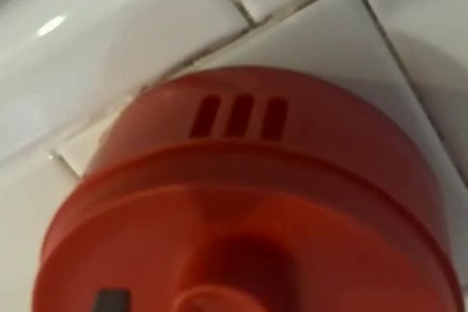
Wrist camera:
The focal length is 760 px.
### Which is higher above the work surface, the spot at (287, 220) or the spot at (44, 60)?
The spot at (287, 220).

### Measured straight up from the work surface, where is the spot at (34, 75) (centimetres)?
0.0 centimetres.

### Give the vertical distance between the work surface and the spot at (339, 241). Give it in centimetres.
5.8 centimetres.

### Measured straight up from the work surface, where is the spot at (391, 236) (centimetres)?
5.6 centimetres.

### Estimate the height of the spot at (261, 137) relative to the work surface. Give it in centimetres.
3.9 centimetres.

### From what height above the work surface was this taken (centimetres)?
20.4 centimetres.

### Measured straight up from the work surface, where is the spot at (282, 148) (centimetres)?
4.4 centimetres.

